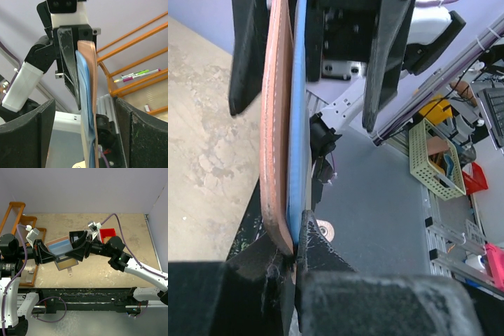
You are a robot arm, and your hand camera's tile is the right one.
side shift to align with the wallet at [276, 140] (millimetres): left 4
